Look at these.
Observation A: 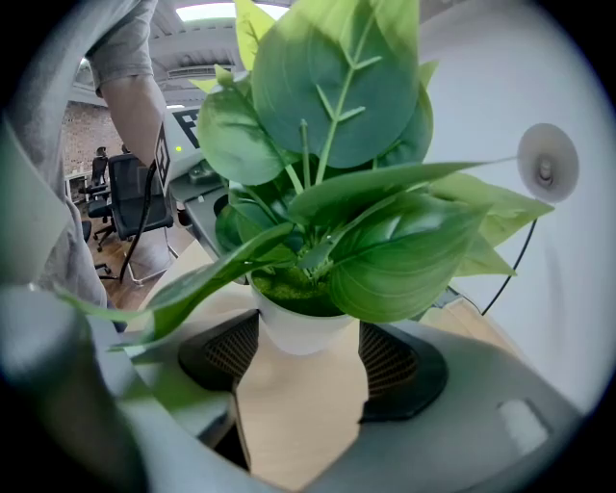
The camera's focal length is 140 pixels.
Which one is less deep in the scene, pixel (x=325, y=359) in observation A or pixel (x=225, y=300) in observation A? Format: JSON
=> {"value": "pixel (x=325, y=359) in observation A"}
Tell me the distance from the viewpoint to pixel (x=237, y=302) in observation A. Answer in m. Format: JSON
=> {"value_m": 0.203}
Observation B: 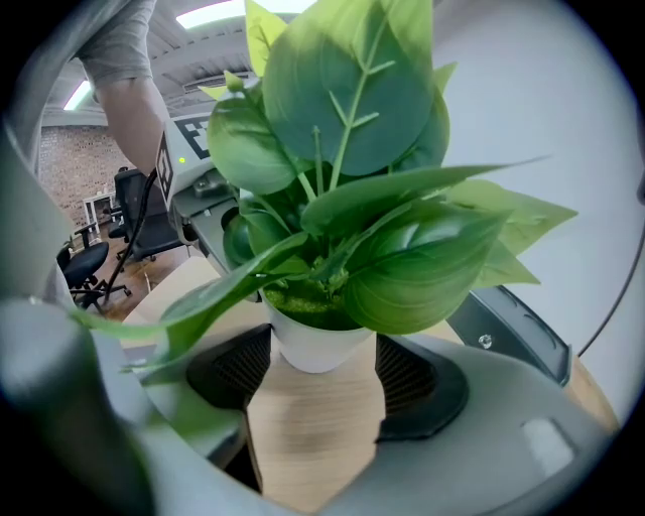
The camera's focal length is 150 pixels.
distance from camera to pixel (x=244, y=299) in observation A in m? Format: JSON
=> {"value_m": 0.211}
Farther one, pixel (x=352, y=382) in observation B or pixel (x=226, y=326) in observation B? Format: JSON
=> {"value": "pixel (x=226, y=326) in observation B"}
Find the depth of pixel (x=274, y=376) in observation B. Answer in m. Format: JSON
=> {"value_m": 0.118}
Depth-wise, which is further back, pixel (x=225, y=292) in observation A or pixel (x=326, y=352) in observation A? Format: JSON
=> {"value": "pixel (x=225, y=292) in observation A"}
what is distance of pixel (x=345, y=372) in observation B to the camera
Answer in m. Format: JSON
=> {"value_m": 0.129}
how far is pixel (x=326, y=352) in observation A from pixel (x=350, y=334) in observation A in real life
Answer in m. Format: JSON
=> {"value_m": 0.047}
